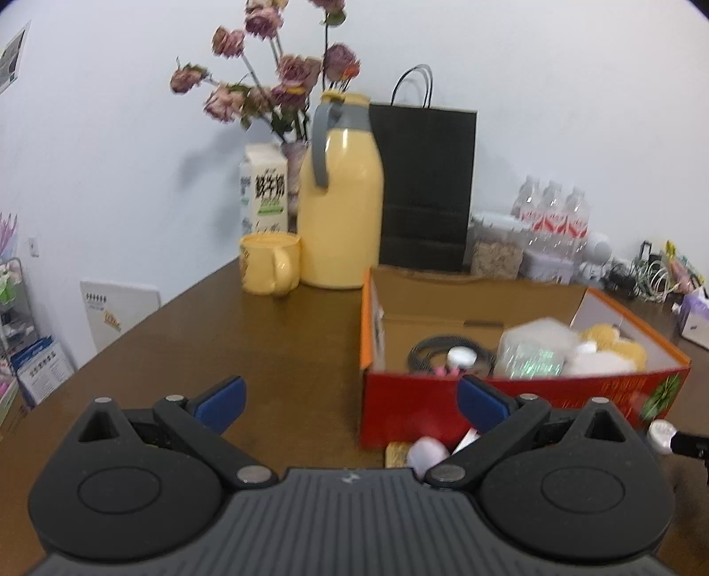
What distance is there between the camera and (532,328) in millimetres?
324

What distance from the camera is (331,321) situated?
423 millimetres

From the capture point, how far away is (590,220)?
2.169 feet

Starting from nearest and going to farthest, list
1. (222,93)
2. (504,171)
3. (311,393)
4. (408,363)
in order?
(311,393)
(408,363)
(222,93)
(504,171)

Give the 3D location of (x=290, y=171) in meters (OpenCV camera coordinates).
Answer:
(-0.115, -0.237, 0.588)

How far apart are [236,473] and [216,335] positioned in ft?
1.110

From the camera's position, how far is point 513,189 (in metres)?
0.671

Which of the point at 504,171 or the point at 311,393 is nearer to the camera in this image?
the point at 311,393

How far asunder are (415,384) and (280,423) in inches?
4.62

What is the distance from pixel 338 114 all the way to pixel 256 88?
0.798 feet

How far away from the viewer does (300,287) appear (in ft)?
1.735

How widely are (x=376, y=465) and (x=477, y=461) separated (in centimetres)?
16.7

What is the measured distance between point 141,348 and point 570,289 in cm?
56.4

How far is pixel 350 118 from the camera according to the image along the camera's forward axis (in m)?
0.461

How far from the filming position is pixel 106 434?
7.2 cm

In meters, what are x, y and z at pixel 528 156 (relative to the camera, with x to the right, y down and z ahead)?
(0.408, -0.323, 0.637)

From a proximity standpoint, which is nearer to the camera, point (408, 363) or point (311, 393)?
point (311, 393)

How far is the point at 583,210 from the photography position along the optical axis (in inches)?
24.58

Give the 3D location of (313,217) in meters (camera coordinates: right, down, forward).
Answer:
(-0.060, -0.122, 0.500)

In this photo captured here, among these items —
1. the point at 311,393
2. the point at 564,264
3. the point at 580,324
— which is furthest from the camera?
the point at 564,264

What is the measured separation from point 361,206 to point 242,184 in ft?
0.819

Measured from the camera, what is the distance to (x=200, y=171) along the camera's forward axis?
0.750 meters

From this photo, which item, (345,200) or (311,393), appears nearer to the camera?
(311,393)
